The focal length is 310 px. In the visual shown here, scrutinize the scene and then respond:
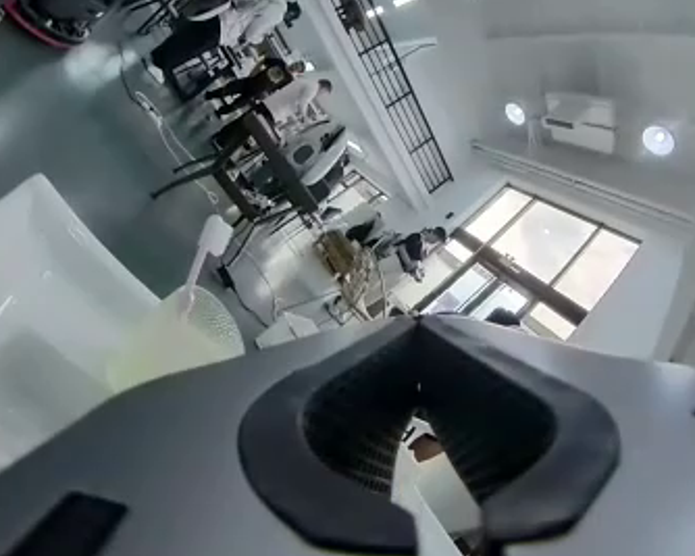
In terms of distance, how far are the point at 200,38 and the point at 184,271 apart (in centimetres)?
226.0

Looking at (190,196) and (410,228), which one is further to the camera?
(410,228)

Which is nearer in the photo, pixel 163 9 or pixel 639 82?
pixel 163 9

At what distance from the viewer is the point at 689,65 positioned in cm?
210.6

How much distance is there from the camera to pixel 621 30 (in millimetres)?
2671

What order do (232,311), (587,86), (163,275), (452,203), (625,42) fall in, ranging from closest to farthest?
(163,275) → (232,311) → (625,42) → (587,86) → (452,203)

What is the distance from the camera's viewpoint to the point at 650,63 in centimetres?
263.7

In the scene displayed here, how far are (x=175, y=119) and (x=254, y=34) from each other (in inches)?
42.39

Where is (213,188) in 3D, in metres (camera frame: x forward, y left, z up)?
(2.457, 1.104, 0.662)

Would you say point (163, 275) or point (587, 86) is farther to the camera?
point (587, 86)

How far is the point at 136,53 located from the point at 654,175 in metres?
7.47

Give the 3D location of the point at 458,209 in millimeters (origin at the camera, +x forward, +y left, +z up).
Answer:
(6617, -2471, 1456)

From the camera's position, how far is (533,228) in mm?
5500

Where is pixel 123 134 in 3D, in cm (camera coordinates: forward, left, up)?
(146.4, 125.2, 66.6)

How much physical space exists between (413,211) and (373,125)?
94.07 inches

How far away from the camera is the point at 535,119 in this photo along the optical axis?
494.8cm

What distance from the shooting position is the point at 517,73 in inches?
206.93

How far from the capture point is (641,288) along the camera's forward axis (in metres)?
3.57

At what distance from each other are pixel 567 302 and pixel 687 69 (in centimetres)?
424.0

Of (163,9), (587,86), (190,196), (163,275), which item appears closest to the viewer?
(163,275)

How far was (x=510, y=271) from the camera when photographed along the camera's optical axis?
539.1 cm

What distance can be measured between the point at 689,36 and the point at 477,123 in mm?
5188

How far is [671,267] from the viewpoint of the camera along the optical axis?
3342 millimetres
